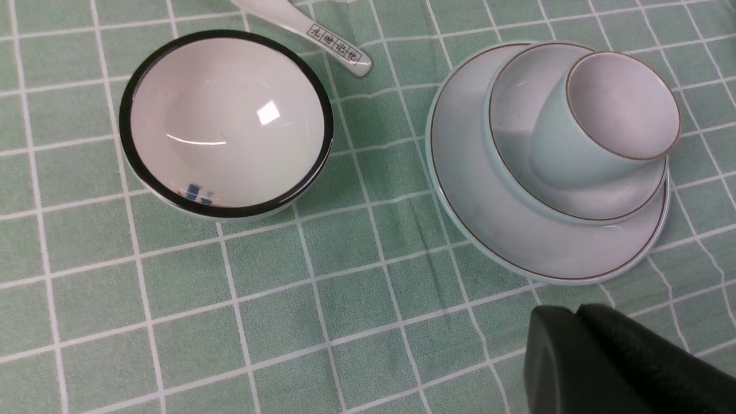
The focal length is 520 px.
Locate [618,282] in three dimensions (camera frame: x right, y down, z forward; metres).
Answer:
(0.174, 0.048, 0.365)

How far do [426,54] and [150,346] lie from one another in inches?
10.73

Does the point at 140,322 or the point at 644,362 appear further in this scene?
the point at 140,322

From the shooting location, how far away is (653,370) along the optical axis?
0.283 feet

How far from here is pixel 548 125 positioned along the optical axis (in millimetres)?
308

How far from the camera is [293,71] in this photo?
0.306 m

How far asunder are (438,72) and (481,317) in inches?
7.13

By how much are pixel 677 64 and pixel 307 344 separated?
383 mm

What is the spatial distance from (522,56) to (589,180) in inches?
3.71

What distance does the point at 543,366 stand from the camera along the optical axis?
10.5 cm

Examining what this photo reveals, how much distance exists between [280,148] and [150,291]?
4.43 inches

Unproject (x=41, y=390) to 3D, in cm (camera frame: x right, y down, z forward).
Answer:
(-17.4, 9.4, 27.6)

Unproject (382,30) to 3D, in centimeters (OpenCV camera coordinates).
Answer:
(0.9, -13.6, 38.6)

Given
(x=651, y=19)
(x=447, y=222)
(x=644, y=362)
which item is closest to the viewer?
(x=644, y=362)

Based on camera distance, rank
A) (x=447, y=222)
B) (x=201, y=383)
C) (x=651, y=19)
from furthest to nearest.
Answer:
(x=651, y=19) → (x=447, y=222) → (x=201, y=383)

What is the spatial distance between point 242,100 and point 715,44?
1.358 feet

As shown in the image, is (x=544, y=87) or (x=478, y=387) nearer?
(x=478, y=387)

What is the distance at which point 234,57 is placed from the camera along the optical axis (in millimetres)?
305

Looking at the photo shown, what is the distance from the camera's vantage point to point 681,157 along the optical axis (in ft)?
1.351

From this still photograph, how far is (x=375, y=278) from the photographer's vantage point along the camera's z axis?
331mm

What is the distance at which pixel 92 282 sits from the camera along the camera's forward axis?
29.7cm

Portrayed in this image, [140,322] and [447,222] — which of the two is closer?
[140,322]

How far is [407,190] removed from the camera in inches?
13.87
